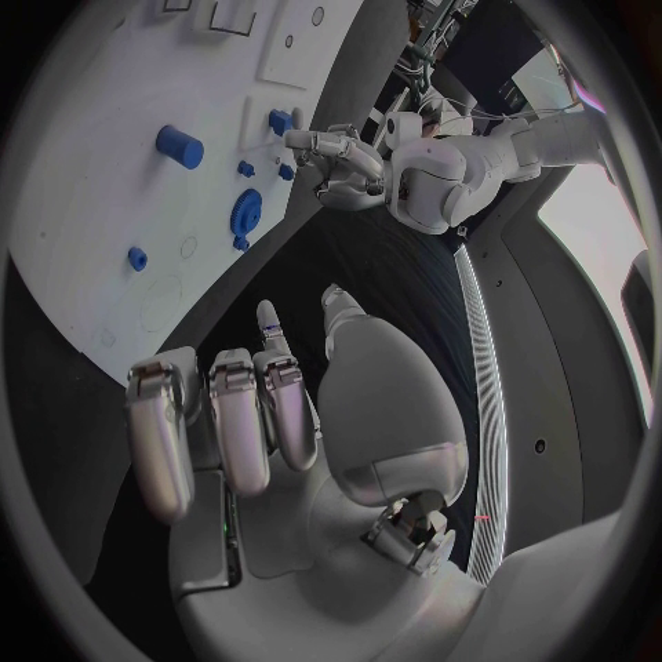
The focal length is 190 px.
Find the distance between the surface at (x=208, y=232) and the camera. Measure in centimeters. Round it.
About 20 cm
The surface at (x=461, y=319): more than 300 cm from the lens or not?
No
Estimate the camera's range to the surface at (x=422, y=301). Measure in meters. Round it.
About 1.31 m
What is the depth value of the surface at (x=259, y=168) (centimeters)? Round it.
About 22 cm
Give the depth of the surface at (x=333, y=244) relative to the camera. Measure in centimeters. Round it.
About 110 cm
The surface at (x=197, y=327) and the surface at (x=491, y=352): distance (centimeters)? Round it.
About 200 cm
